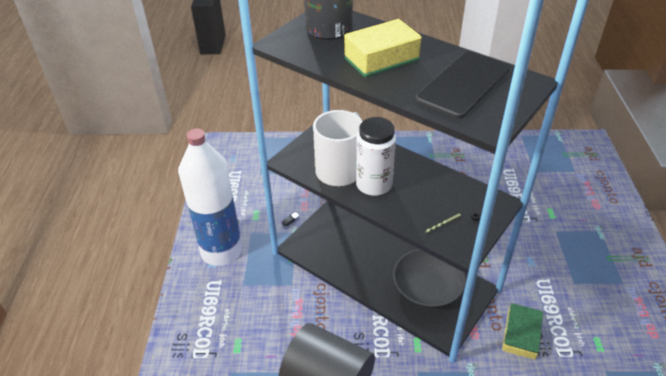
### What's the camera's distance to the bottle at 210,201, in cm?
108.8 cm

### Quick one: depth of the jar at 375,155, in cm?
93.1 cm

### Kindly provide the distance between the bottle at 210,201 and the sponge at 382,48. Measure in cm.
45.8 cm

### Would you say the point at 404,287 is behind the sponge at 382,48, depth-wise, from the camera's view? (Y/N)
Y

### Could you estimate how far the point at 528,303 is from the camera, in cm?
113.6 cm

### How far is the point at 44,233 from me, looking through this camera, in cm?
247.3 cm

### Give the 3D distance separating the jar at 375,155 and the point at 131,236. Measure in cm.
178.5 cm

